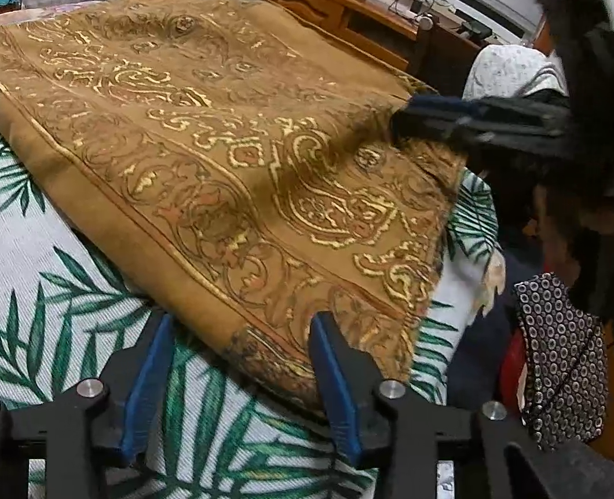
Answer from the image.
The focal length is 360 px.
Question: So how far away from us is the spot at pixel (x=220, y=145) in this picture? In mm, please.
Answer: The spot at pixel (x=220, y=145) sits about 150 millimeters away.

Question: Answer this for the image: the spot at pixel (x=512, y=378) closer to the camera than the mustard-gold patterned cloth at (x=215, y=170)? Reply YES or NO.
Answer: NO

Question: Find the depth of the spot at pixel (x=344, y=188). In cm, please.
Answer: That's 18.5 centimeters.

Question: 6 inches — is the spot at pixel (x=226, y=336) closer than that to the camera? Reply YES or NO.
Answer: YES

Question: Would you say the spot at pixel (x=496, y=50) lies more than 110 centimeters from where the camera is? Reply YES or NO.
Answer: NO

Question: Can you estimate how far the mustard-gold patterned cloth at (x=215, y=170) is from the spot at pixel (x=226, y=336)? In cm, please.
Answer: About 6.7 centimeters apart.

